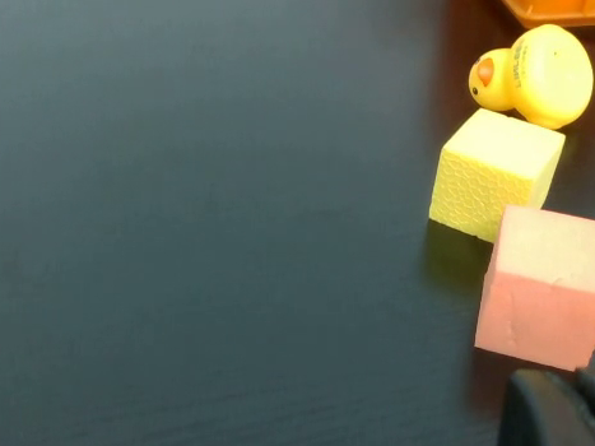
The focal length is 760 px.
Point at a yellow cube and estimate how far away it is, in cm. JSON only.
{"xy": [496, 171], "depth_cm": 26.7}
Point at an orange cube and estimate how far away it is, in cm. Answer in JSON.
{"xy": [547, 286], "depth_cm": 22.5}
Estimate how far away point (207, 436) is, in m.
0.223
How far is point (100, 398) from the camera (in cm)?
23.4
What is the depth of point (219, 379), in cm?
23.9
